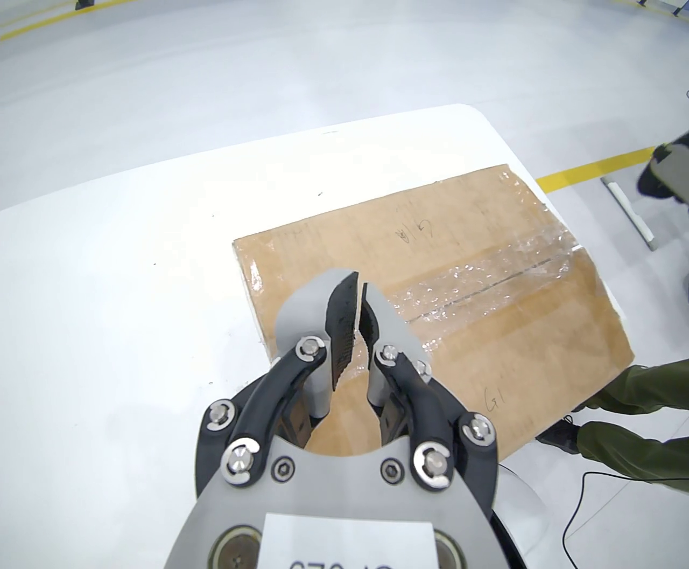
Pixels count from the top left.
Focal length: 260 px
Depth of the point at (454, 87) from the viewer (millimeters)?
1527 mm from the camera.
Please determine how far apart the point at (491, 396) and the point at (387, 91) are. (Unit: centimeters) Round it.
Roughly 176 cm.
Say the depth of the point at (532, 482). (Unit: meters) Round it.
Estimated at 0.87 m.
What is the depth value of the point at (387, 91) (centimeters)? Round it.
The camera is 145 cm from the point at (387, 91).
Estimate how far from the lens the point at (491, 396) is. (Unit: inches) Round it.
About 8 in.
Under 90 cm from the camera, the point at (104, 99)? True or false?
false
